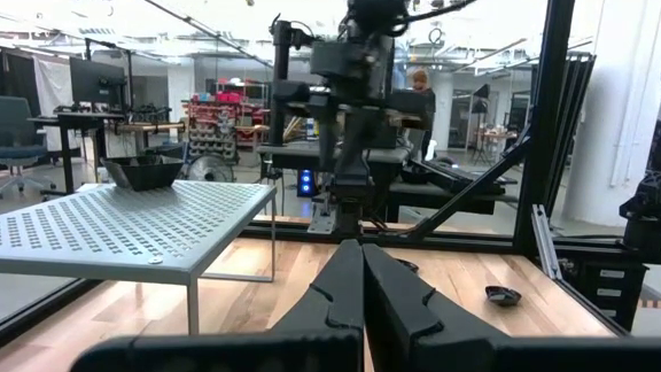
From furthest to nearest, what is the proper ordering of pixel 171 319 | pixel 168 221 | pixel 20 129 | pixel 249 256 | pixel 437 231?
pixel 20 129 → pixel 437 231 → pixel 249 256 → pixel 171 319 → pixel 168 221

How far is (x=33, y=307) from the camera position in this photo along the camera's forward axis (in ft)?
1.486

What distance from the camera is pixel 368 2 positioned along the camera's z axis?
1.224 feet

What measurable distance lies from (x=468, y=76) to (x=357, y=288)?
4.690 meters

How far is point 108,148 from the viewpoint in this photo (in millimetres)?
3602

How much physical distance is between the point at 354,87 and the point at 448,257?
0.435 metres

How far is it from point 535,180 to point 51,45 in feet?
18.428

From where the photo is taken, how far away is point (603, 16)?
3.398 meters

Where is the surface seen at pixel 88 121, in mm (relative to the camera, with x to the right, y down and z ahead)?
(-2168, -581, 3327)

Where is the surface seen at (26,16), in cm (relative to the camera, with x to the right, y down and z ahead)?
(-354.6, -197.7, 435.4)

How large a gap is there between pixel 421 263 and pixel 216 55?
4459mm

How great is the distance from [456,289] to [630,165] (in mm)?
3744

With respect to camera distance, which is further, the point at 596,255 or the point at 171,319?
the point at 596,255

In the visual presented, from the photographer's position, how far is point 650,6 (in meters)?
3.175

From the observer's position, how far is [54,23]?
4405 millimetres

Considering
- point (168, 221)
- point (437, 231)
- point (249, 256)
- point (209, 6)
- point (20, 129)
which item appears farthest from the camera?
point (209, 6)

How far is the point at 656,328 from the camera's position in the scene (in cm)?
191.2

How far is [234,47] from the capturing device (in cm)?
445.3

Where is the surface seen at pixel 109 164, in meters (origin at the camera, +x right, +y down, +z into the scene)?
(-0.284, -0.027, 0.476)

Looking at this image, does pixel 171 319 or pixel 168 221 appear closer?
pixel 168 221

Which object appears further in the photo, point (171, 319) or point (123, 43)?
point (123, 43)

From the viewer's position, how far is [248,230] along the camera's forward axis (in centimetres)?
77.7

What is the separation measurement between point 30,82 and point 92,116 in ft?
5.482
